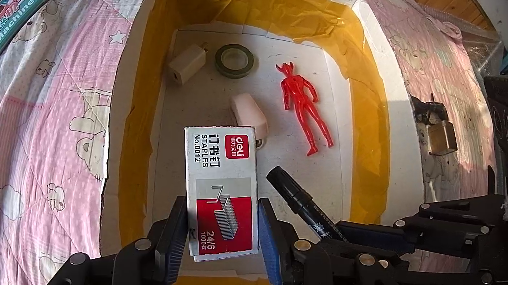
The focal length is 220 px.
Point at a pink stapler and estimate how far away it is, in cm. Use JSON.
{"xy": [251, 114], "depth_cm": 20.4}
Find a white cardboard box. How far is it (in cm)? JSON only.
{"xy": [136, 60], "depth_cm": 15.0}
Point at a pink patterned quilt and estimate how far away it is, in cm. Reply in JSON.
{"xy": [53, 103], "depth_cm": 23.2}
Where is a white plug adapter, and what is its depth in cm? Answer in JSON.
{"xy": [186, 64], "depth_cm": 22.5}
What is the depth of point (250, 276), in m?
0.190
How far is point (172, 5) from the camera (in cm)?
21.4
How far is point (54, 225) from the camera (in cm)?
19.5
